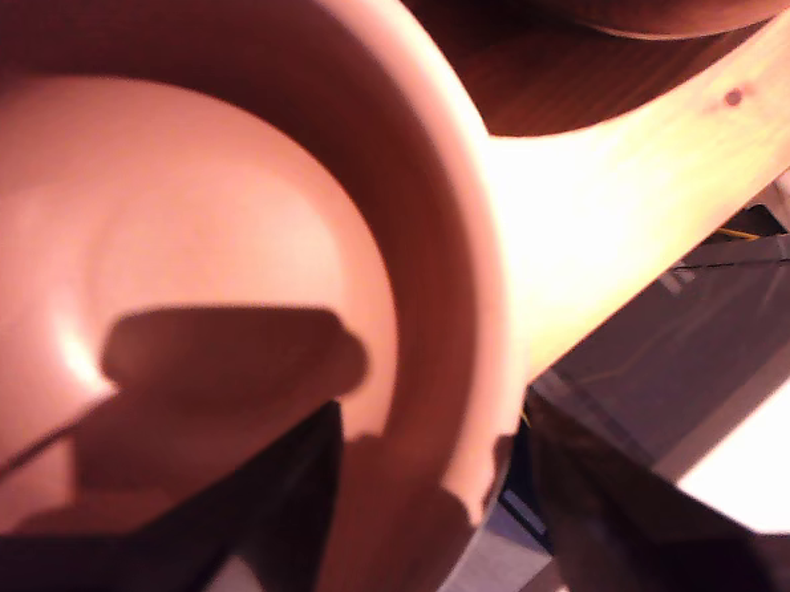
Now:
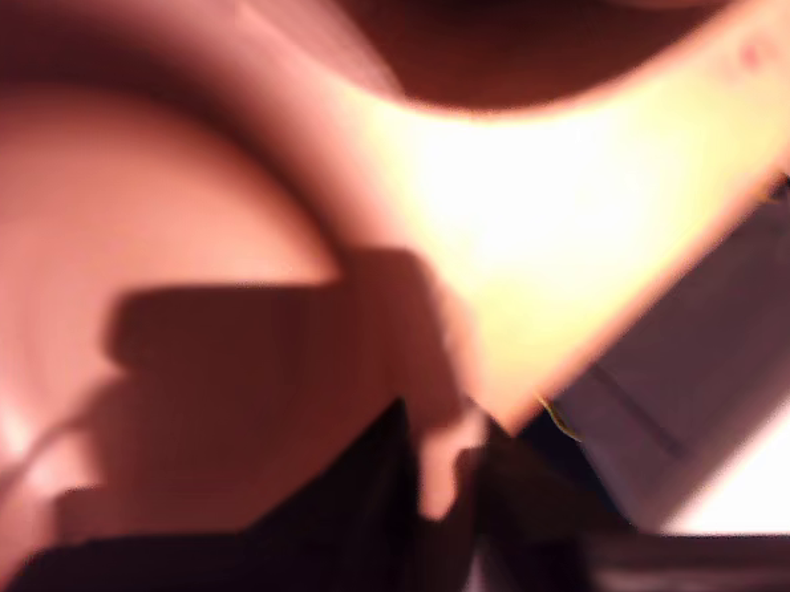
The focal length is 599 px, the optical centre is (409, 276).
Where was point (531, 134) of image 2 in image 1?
[522, 149]
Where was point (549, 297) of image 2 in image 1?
[532, 299]
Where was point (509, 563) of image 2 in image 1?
on the gripper
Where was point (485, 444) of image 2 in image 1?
on the gripper
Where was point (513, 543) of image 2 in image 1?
on the gripper
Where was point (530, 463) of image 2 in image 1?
on the gripper
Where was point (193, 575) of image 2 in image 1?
on the gripper
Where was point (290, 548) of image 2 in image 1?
on the gripper
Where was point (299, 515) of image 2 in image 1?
on the gripper
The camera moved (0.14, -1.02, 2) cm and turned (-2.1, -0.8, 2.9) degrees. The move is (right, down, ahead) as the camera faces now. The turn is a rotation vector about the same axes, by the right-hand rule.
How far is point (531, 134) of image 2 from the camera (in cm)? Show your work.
In image 1: (522, 149)
Lens distortion: small
Corrected for the turn = (522, 149) rotated by (2.1, 0.8, -2.9) degrees = (524, 120)
Disparity in y = 120 - 134 = -14 px
Pixels from centre = 120 - 276 = -156 px
Depth = (focal length * move down - pixels from centre * move ahead) / disparity = (599 * (-1.02) - (-156) * 2) / (-14) = (-610.98 - (-312)) / (-14) = -298.98 / (-14) = 21.4 cm
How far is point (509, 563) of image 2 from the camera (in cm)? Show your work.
In image 1: it moves with the camera, so can't triangulate
Estimated depth ~ 8.6 cm
